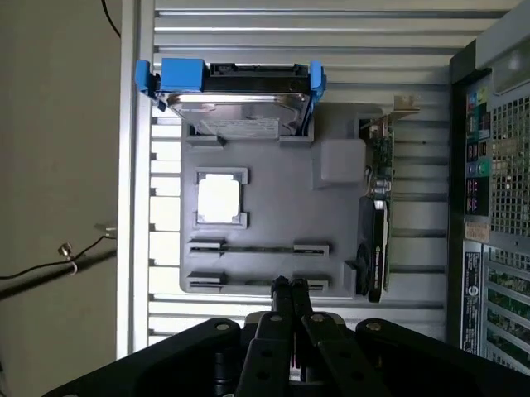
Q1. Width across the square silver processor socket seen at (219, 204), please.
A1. 4.6 centimetres

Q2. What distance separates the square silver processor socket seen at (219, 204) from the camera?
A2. 33.7 centimetres

